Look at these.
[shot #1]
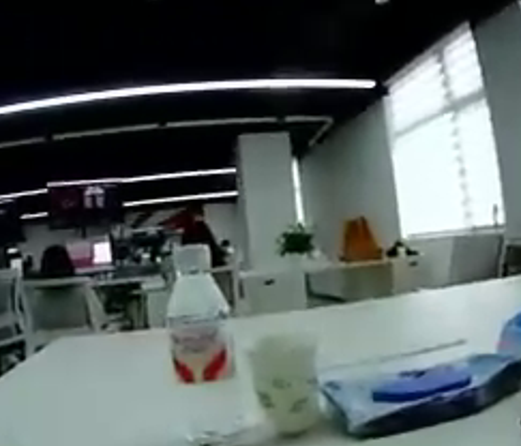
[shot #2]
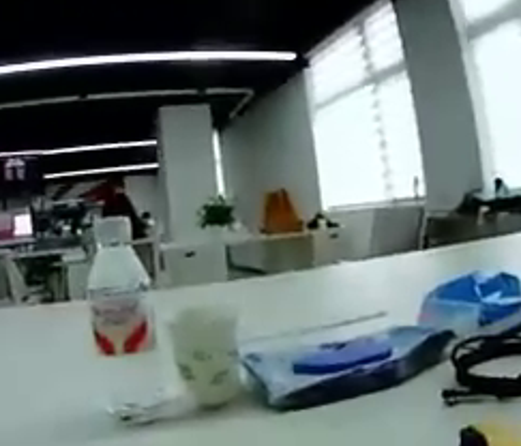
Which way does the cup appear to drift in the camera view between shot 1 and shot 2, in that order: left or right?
left
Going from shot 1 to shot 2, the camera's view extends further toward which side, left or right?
right
